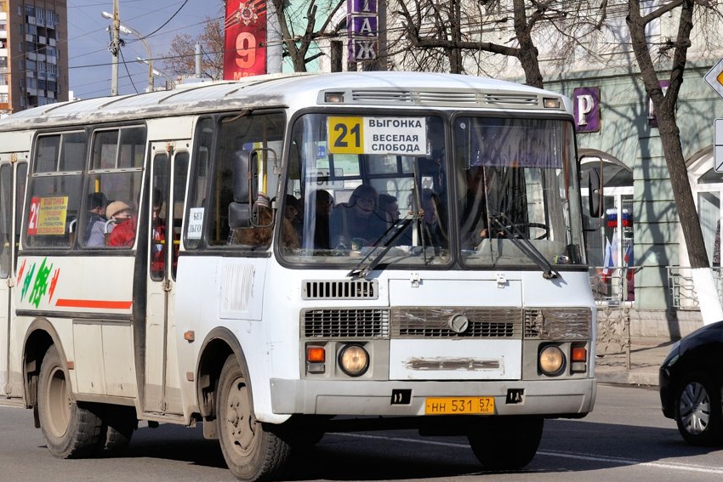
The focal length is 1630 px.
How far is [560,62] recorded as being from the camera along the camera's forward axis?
3087 centimetres

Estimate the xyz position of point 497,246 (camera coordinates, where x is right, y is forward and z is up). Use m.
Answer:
(0.89, 10.80, -0.03)

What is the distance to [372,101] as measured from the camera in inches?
423

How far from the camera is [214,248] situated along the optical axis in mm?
11230

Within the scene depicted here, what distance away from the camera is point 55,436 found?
44.0 feet

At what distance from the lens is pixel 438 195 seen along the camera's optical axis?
10.7 meters

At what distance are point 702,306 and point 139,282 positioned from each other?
1274cm

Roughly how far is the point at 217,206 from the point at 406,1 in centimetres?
2097

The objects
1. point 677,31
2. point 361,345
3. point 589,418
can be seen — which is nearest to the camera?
point 361,345

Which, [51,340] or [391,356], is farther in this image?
[51,340]

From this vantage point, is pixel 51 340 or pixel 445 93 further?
pixel 51 340

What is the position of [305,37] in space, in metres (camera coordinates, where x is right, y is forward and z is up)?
(-1.03, 30.11, 3.76)

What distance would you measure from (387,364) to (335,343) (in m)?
0.36

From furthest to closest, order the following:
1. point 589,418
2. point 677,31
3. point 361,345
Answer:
point 677,31
point 589,418
point 361,345

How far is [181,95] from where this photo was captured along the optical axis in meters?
12.2

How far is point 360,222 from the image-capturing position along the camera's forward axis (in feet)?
34.5

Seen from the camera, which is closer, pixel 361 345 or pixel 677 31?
pixel 361 345

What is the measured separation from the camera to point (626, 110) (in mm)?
30104

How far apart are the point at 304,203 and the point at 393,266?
70 centimetres

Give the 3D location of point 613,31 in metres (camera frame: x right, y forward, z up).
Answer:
(4.61, 29.92, 3.83)

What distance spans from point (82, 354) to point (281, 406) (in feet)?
10.1

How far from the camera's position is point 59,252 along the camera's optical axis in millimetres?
13255

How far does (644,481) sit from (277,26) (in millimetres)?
19408
